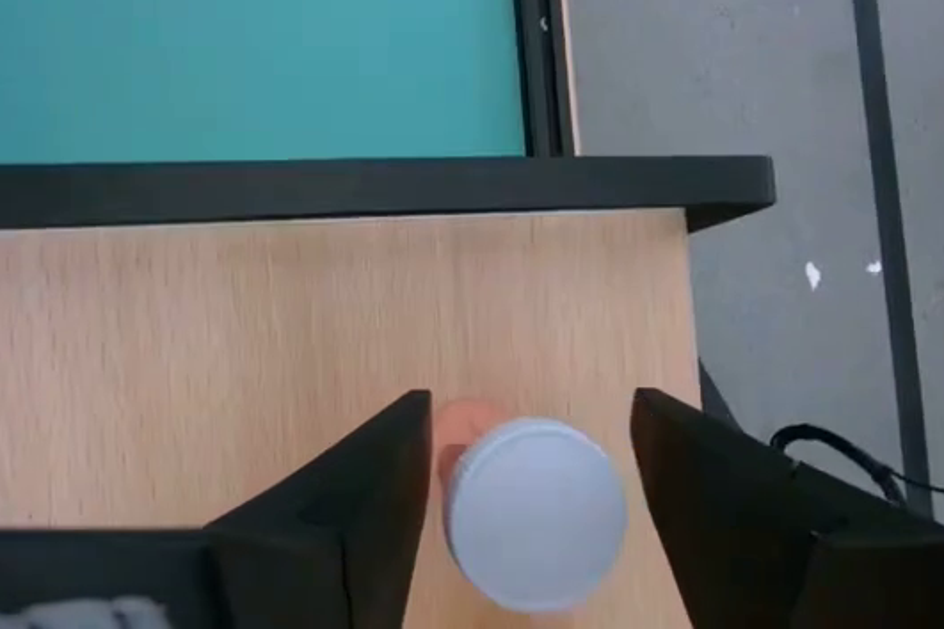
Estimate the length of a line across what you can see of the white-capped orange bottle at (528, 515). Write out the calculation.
Physical span ≈ 2.7 cm
Opposite edges: (447, 515), (626, 515)
Span in pixels = 626 − 447 = 179 px
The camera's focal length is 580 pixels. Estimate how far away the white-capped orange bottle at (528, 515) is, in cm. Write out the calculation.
Depth = focal length × physical span / span in pixels = 580 × 2.7 / 179 = 8.7 cm
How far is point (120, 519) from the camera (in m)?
0.124
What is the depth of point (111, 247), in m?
0.127
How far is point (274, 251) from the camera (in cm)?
13.4
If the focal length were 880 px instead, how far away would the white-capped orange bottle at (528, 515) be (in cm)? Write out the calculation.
Depth = focal length × physical span / span in pixels = 880 × 2.7 / 179 = 13.3 cm
